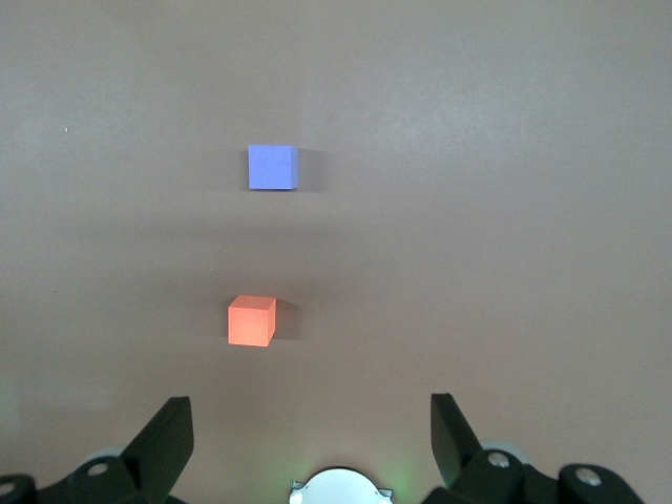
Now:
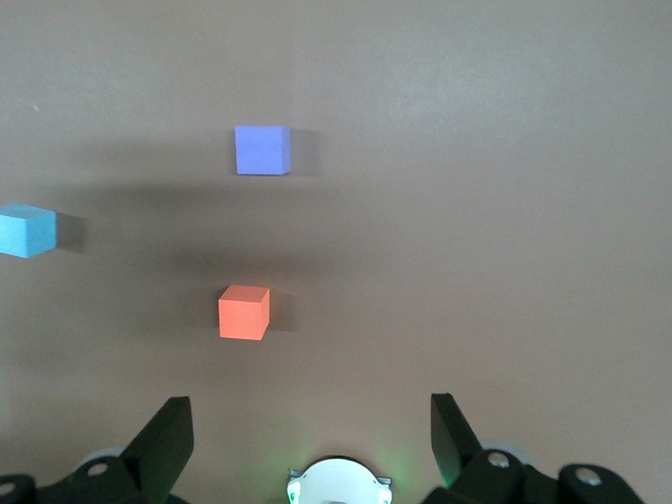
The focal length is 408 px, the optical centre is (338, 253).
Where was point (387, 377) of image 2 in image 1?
[388, 386]
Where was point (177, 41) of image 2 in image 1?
[198, 70]
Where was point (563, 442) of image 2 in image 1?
[560, 452]
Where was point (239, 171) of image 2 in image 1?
[251, 186]
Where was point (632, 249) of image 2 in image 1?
[617, 260]
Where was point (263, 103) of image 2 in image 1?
[273, 125]
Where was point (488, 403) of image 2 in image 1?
[486, 412]
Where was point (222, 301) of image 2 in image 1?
[231, 309]
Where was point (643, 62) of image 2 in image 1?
[615, 91]
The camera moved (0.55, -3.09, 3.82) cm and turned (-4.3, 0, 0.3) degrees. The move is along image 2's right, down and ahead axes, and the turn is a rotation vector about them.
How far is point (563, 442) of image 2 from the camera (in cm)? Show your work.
In image 1: (560, 452)
Lens distortion: small
Without the rotation = (560, 452) rotated by (4.3, 0, -0.3) degrees = (554, 414)
Parallax in y = 414 - 442 = -28 px
Pixels from centre = 414 - 253 = 161 px
Depth = (focal length · move down - pixels from centre · move ahead) / parallax = (408 · (-3.09) - 161 · 3.82) / (-28) = (-1260.72 - 615.02) / (-28) = -1875.74 / (-28) = 67.0 cm
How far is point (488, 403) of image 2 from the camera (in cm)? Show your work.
In image 1: (486, 412)
Lens distortion: small
Without the rotation = (486, 412) rotated by (4.3, 0, -0.3) degrees = (483, 377)
Parallax in y = 377 - 403 = -26 px
Pixels from centre = 377 - 253 = 124 px
Depth = (focal length · move down - pixels from centre · move ahead) / parallax = (408 · (-3.09) - 124 · 3.82) / (-26) = (-1260.72 - 473.68) / (-26) = -1734.4 / (-26) = 66.7 cm
